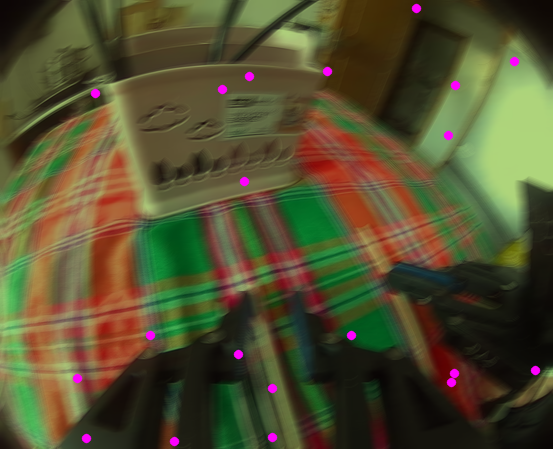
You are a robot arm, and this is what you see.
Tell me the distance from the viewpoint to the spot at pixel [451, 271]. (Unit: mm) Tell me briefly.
About 121 mm from the camera.
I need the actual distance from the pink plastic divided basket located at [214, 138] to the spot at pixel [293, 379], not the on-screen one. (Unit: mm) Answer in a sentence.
It's about 156 mm.
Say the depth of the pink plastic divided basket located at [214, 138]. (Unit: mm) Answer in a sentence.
The pink plastic divided basket located at [214, 138] sits about 124 mm away.
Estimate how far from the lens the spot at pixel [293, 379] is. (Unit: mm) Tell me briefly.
Looks like 103 mm.
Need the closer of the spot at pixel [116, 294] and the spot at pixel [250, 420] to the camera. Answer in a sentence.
The spot at pixel [250, 420] is closer to the camera.
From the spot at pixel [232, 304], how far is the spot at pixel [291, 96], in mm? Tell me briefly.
Straight line: 141 mm.
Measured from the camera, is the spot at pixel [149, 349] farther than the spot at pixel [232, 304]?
nope
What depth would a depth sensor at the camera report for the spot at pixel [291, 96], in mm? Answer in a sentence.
Its depth is about 119 mm.
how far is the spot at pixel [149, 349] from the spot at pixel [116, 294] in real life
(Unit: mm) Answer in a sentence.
It comes to 67 mm.
